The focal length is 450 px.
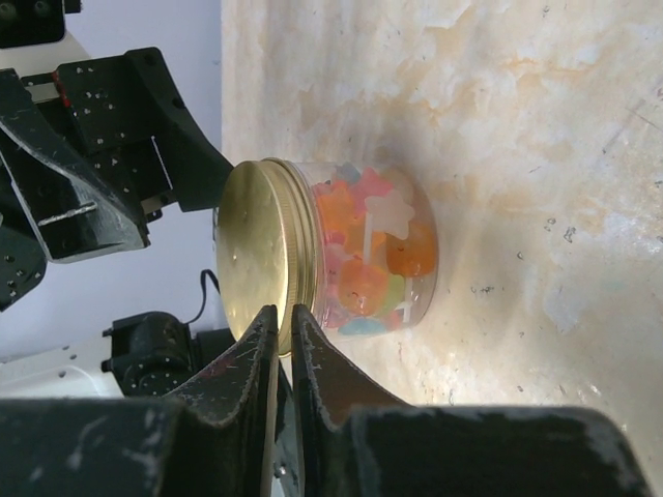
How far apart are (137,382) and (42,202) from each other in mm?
249

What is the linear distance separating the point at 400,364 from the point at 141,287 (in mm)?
651

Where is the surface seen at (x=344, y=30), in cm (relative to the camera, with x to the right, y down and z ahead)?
(0.7, -11.7, 24.1)

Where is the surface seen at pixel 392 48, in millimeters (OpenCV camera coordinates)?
(26, -88, 200)

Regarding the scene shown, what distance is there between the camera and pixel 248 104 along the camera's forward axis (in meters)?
0.457

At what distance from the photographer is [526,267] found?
142 mm

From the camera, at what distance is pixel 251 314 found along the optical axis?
0.184 metres

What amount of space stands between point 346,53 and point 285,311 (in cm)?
15.3

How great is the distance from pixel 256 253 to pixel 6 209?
23.6 cm

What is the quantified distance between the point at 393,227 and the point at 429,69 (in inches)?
2.45

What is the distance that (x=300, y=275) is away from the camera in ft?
0.525

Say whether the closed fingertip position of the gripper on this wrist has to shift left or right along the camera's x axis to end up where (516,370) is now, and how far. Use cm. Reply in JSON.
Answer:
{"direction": "right", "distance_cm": 7.5}

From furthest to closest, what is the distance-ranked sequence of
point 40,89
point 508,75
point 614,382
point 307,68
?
point 307,68 > point 40,89 > point 508,75 > point 614,382

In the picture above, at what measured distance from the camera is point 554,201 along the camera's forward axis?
0.428 ft

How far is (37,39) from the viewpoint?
0.790 ft

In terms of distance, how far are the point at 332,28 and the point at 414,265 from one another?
0.506 feet

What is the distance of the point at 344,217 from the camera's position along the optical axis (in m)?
0.177

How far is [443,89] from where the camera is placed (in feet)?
0.557

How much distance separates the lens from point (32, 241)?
1.007 feet

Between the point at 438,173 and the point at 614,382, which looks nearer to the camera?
the point at 614,382

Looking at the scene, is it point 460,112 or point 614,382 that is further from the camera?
point 460,112

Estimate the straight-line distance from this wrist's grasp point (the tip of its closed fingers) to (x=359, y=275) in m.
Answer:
0.041

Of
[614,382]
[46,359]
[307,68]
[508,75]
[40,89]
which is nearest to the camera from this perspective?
[614,382]

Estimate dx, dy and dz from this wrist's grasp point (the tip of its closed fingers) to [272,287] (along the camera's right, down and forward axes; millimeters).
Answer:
(-7, -7, 18)

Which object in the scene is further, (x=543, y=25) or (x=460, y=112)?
(x=460, y=112)

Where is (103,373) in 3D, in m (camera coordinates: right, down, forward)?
(-0.217, 0.119, 0.408)

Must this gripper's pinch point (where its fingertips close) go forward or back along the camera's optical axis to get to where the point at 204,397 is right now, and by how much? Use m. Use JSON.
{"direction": "back", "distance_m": 0.074}
